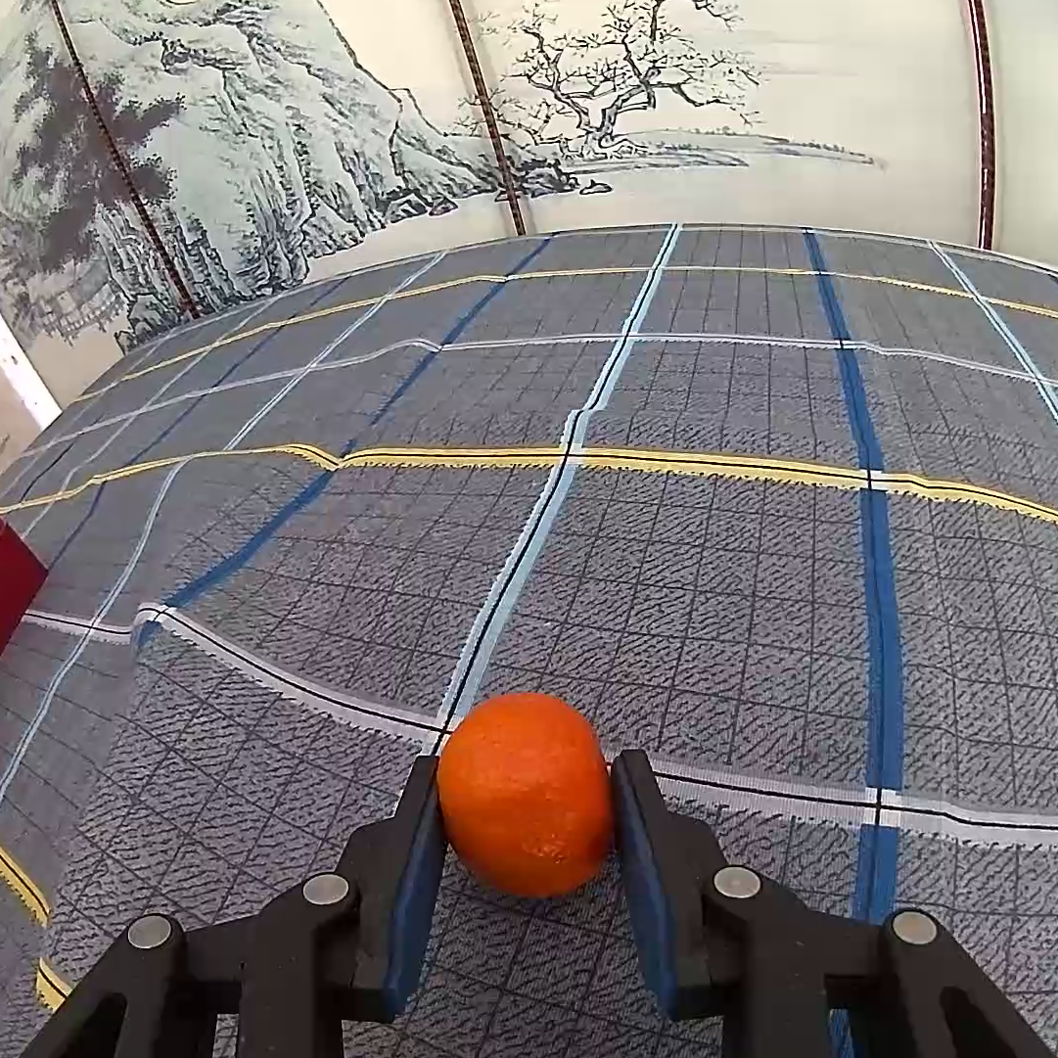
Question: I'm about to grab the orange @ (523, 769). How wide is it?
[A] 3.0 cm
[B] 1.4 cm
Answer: A

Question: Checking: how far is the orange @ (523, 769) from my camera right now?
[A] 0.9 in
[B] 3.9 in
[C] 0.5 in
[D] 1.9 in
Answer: B

